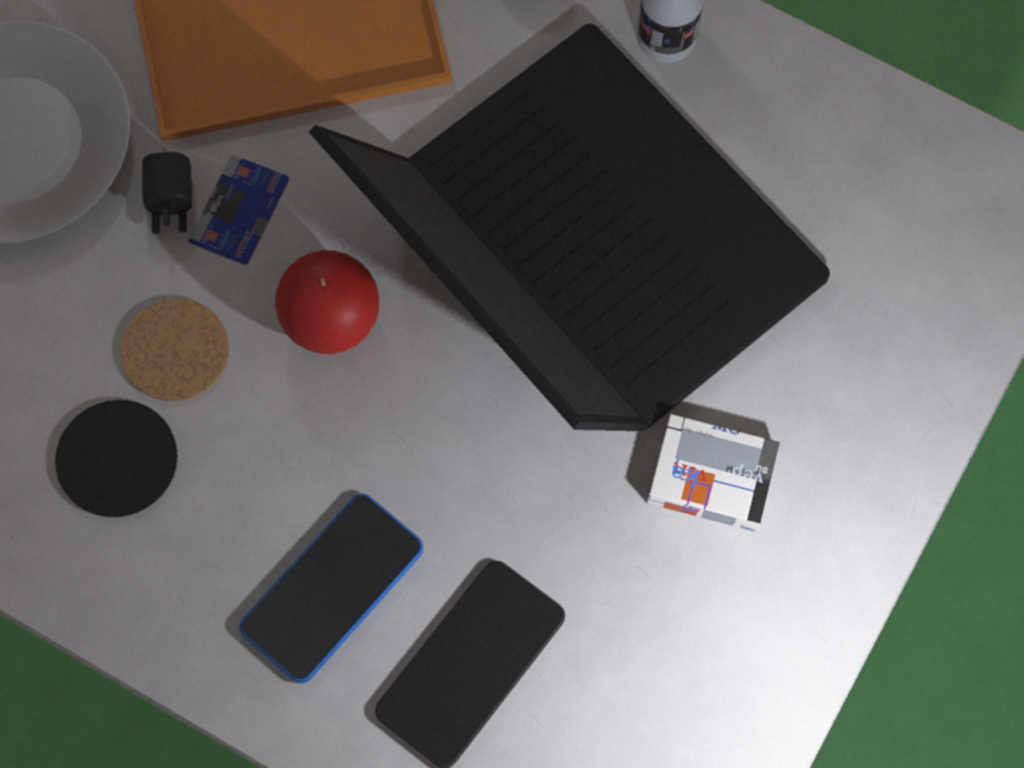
Give me the depth of the spot at pixel [333, 261]. Measure in centimetres. Roughly is fine. 160 cm
What depth does the camera see the phone @ [470, 664] at in centimetres? Roughly is fine. 156 cm
Estimate depth: the card @ [239, 209]. Measure in centimetres. Roughly is fine. 169 cm
